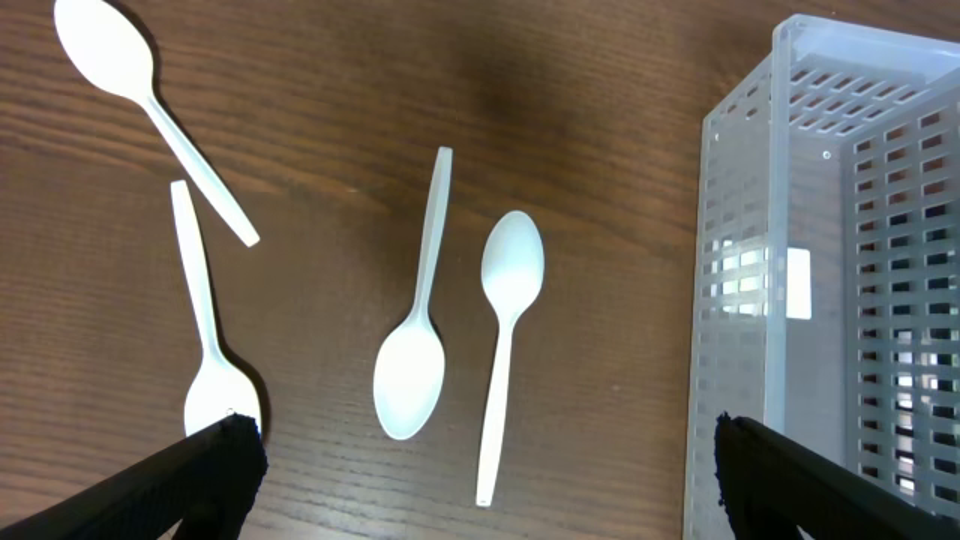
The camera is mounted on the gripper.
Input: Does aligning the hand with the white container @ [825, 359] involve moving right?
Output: yes
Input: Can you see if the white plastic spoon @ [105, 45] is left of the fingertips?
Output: yes
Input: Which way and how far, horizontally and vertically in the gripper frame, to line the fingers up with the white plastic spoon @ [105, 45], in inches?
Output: 8.5 inches to the left and 2.6 inches up.
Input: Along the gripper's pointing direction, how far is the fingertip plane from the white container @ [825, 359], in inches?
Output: Roughly 7.2 inches.
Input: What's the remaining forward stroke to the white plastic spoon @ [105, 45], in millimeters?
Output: Approx. 232 millimeters.
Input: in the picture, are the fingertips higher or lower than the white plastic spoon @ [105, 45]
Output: Lower.
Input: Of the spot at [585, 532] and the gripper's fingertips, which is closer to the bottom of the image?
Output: The spot at [585, 532].
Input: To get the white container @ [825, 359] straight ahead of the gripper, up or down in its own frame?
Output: Down.
